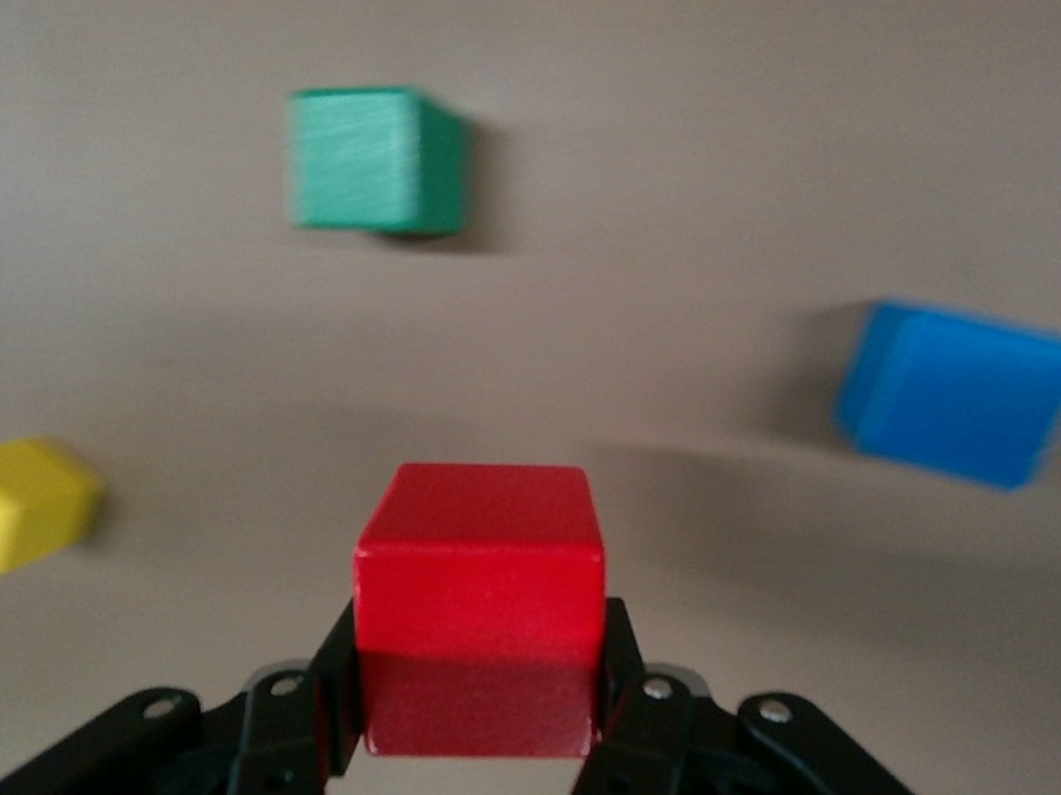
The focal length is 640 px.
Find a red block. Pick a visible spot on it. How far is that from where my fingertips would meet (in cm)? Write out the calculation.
Where the fingertips would meet: at (492, 633), depth ≈ 16.4 cm
Red block: at (476, 558), depth ≈ 12.3 cm
Forward = object depth − fingertip depth = 12.3 − 16.4 = -4.1 cm
Right of the fingertips ≈ 0.0 cm
Down from the fingertips ≈ -2.9 cm
Distance = √(forward² + right² + down²) = √((-4.1)² + 0.0² + (-2.9)²) = 5.0 cm
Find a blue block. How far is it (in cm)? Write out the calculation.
Location: (952, 393)
Opposite edges: (933, 468), (972, 317)
Apparent size = √((972 − 933)² + (468 − 317)²) = 156 px
Physical size ≈ 4.8 cm
Depth = focal length × physical size / apparent size = 640 × 4.8 / 156 = 19.7 cm
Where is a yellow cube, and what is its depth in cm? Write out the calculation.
Location: (50, 496)
Opposite edges: (52, 444), (52, 550)
Apparent size = 550 − 444 = 106 px
Physical size ≈ 6.0 cm
Depth = focal length × physical size / apparent size = 640 × 6.0 / 106 = 36.2 cm
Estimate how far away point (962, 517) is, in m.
0.248
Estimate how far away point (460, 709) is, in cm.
12.8
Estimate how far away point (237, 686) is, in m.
0.366
